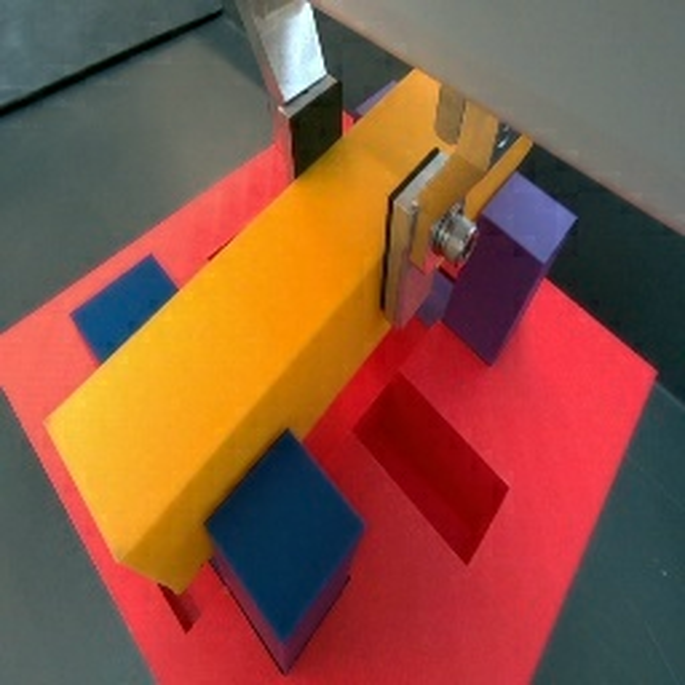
Between point (228, 41) and point (603, 204), the object deeper in the scene is point (228, 41).
The distance from the camera to point (135, 624) comes out to 14.2 cm.
Point (675, 488) lies at roughly 24.4 cm from the camera.
Point (255, 416) has a depth from the camera of 10.1 cm.
